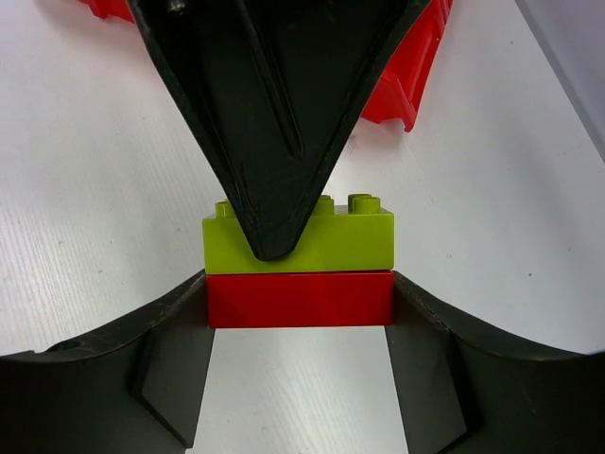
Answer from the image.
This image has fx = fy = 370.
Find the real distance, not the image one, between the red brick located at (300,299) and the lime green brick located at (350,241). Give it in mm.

26 millimeters

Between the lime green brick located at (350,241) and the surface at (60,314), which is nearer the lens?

the lime green brick located at (350,241)

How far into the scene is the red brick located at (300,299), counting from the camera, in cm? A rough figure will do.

13 centimeters

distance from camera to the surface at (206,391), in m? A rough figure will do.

0.29 meters

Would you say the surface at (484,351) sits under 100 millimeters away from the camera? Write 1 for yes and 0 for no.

1

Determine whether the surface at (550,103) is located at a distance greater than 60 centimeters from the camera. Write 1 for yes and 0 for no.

0

